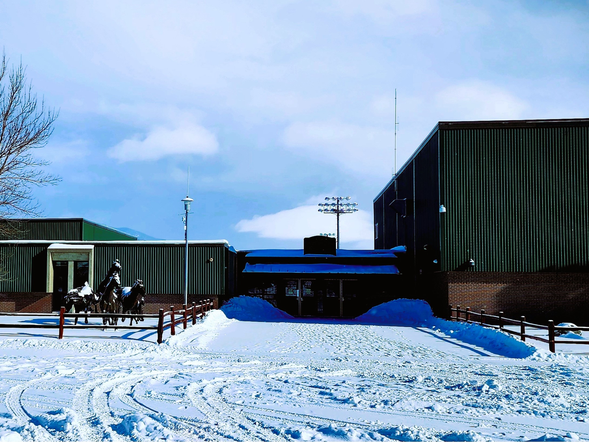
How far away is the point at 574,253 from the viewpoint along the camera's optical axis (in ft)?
80.7

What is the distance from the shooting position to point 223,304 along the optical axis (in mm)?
28775

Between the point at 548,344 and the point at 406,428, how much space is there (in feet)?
39.1

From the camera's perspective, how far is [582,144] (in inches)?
990

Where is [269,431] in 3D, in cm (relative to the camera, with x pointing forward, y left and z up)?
(685, 31, -257)

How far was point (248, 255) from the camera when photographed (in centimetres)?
3202

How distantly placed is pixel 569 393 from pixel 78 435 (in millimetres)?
7607

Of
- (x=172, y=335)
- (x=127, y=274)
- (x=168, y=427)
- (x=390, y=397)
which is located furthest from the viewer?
(x=127, y=274)

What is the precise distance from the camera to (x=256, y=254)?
1274 inches

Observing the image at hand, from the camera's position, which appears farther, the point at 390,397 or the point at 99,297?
the point at 99,297

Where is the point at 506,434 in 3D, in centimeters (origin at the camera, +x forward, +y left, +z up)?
(702, -258, -259)

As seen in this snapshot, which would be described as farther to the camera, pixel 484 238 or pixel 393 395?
pixel 484 238

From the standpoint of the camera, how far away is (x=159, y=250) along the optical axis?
27.8m

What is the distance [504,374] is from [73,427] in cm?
827

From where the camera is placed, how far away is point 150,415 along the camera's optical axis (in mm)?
7461

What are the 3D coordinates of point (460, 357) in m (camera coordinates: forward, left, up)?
(14.07, -4.04, -3.34)

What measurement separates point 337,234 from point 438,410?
5006 centimetres

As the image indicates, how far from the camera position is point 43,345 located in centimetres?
1483

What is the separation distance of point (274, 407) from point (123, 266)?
847 inches

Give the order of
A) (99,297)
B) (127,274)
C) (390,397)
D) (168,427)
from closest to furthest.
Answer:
(168,427) < (390,397) < (99,297) < (127,274)

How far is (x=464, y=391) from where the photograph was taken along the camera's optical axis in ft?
31.1

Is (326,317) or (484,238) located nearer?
(484,238)

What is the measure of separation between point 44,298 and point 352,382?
2168cm
